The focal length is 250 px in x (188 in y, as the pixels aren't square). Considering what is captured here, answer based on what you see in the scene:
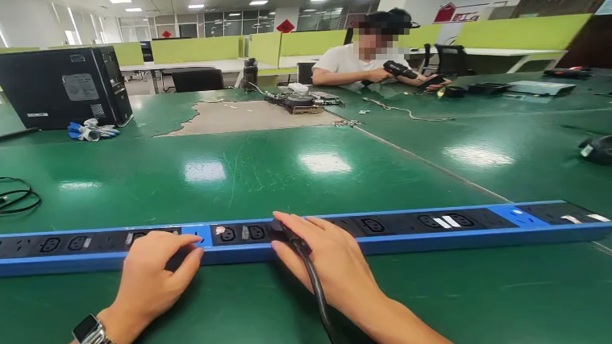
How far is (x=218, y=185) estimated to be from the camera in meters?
0.537

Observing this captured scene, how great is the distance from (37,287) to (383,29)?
1987 millimetres

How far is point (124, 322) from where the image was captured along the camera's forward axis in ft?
0.717

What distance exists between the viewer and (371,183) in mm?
641

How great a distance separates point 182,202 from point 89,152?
1.417ft

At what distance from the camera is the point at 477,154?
889 millimetres

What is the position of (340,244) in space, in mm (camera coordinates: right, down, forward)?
(32, 107, 341)

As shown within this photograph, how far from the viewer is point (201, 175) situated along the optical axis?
558mm

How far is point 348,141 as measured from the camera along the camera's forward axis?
33.50 inches

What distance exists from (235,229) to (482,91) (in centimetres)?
165.1

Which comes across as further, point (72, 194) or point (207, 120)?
point (207, 120)

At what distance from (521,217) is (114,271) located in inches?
23.53

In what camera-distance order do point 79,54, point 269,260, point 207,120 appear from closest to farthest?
point 269,260 → point 79,54 → point 207,120

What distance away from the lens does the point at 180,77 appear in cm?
176.3

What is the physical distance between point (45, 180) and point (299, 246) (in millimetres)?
588

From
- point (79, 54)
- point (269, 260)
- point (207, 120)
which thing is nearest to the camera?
point (269, 260)

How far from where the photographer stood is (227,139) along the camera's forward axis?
0.780 meters

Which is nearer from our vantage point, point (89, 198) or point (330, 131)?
point (89, 198)

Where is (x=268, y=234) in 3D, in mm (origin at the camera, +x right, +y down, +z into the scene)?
(-53, 118, 383)

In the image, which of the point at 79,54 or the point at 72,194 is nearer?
the point at 72,194

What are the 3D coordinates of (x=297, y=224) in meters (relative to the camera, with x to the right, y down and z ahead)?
(-0.015, 0.089, 0.362)

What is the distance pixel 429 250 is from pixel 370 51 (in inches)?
63.35

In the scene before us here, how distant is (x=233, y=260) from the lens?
14.25 inches
